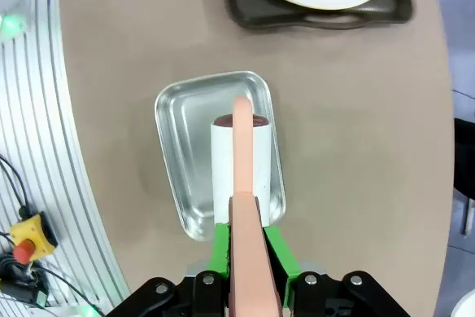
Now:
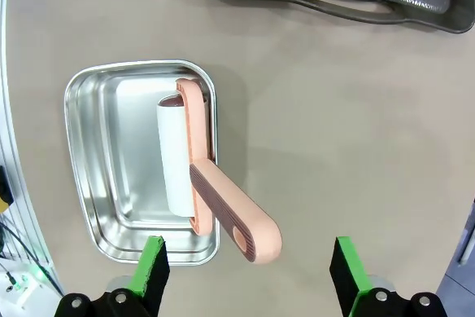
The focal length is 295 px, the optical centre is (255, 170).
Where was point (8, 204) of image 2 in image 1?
[54, 247]
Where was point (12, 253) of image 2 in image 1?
[58, 300]
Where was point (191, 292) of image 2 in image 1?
hidden
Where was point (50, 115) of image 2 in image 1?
[121, 135]
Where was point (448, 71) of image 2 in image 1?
[405, 51]
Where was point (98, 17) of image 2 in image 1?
[156, 52]
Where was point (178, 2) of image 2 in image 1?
[217, 35]
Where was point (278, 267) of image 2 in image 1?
[322, 227]
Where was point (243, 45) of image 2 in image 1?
[268, 60]
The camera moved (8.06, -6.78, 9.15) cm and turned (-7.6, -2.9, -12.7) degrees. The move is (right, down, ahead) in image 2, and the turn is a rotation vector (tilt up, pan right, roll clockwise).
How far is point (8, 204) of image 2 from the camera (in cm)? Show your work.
Match in image 1: (54, 247)
Lens distortion: too large to triangulate
Depth ≈ 42.2 cm
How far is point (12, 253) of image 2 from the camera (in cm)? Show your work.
Match in image 1: (58, 300)
Lens distortion: too large to triangulate
Depth ≈ 48.9 cm
